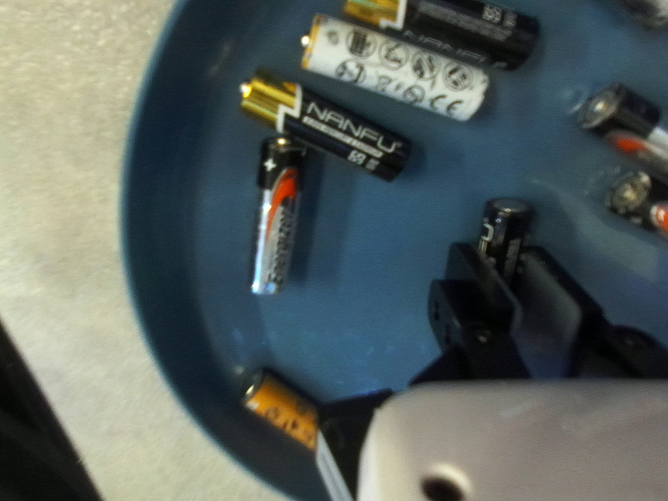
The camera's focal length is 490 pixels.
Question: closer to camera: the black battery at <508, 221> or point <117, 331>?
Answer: black battery at <508, 221>

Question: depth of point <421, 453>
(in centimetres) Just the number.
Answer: 6.9

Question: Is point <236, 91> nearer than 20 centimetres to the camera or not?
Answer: yep

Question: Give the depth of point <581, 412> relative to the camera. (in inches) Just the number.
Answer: 3.0

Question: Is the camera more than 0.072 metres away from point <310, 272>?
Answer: yep

